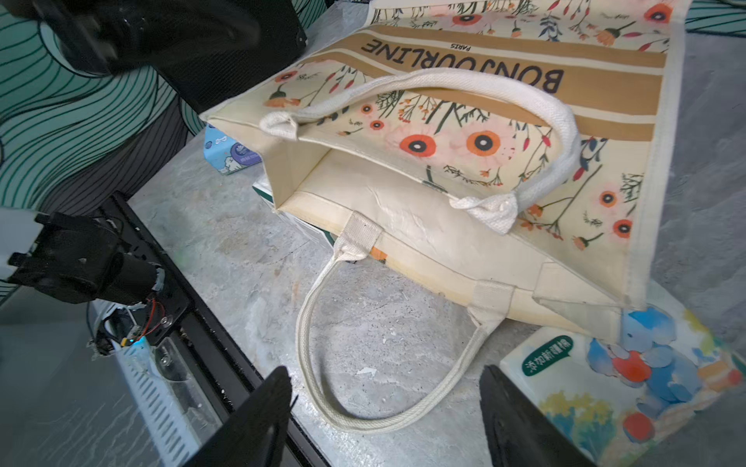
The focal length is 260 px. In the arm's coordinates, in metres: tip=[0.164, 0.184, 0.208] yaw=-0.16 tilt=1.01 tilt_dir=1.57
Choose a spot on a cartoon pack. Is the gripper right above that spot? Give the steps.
Cartoon pack: at (631, 380)
Spot straight below the gripper: (431, 389)
Offset right in the image ≈ 0.152 m
Offset up in the image ≈ 0.004 m
Image right, in the arm's axes = (cos(yaw), sin(yaw)) = (cos(-0.16), sin(-0.16)) = (0.987, -0.159)
Image up, in the arm's axes = (-sin(yaw), cos(yaw)) = (0.159, 0.987)
Move = offset right × image right + offset up × image up = 0.152 × (0.987, -0.159) + 0.004 × (0.159, 0.987) = (0.151, -0.020) m
Goal = tip + move = (0.164, 0.184) + (0.151, -0.020) = (0.315, 0.164) m
Distance to move = √(0.151² + (-0.020)²) = 0.152 m
Lined up (within 0.02 m)? 0.152 ≥ 0.02, so no
